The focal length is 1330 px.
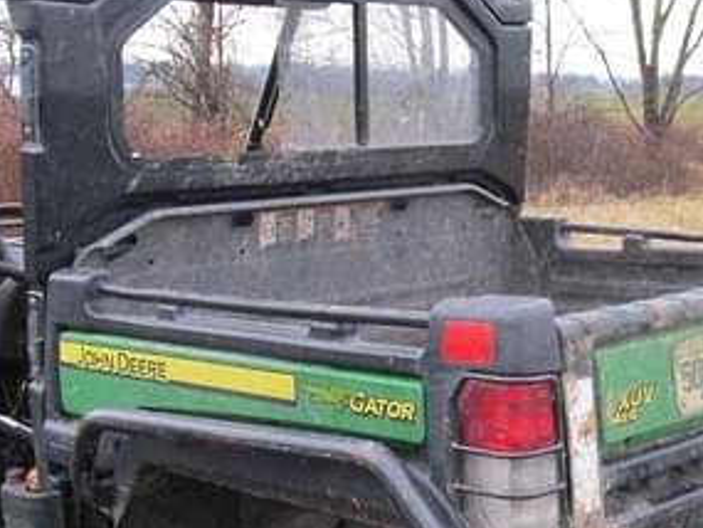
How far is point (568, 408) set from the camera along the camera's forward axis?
7.23 feet

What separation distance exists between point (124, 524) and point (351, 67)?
5.05 ft

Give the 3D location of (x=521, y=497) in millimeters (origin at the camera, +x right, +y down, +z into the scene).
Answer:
(278, 380, 2138)

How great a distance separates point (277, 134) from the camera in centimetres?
401

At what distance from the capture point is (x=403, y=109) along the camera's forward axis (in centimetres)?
388

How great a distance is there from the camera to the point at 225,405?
261 cm

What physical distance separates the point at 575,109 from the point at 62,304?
20.9m

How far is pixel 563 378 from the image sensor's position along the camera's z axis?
2.19 meters

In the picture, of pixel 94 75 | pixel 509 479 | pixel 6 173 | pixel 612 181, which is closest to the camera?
pixel 509 479

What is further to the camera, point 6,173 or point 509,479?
point 6,173

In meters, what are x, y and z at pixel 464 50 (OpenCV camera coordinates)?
(0.34, -0.63, 3.98)

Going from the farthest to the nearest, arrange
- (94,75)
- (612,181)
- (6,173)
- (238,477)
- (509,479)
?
(612,181)
(6,173)
(94,75)
(238,477)
(509,479)

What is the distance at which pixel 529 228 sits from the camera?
4074 mm

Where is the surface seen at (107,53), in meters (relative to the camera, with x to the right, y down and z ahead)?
(-0.56, -0.48, 3.14)

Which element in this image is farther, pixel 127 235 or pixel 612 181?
pixel 612 181

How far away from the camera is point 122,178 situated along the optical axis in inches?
126

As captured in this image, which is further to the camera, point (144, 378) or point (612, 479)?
point (144, 378)

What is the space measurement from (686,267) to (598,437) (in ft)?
5.19

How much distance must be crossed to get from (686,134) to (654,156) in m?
1.87

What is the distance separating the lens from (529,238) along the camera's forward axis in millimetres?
4072

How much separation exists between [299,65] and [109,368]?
135cm

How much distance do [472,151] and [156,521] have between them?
160 cm

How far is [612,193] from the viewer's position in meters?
21.3
